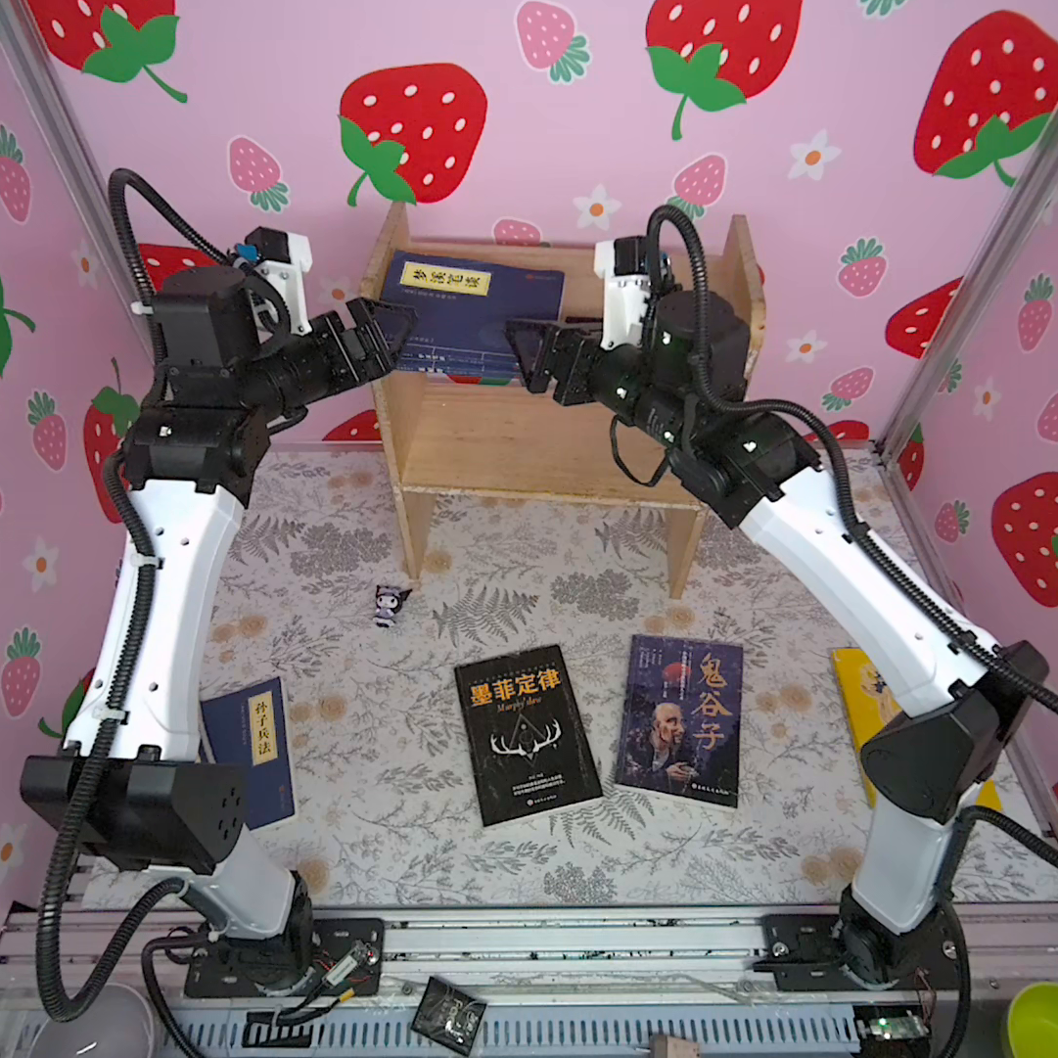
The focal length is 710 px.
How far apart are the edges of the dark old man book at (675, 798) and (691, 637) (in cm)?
20.8
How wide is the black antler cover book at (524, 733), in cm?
15.2
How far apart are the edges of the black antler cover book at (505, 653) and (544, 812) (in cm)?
20.8
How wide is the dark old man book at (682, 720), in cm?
15.2
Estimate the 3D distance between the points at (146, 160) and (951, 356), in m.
1.18
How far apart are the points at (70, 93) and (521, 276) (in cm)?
58.9
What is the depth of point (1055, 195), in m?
0.91
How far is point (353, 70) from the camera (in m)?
0.84
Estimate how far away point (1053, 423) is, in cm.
90.3
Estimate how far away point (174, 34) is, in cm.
80.7
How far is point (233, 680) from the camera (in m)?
0.96
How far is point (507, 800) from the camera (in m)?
0.85
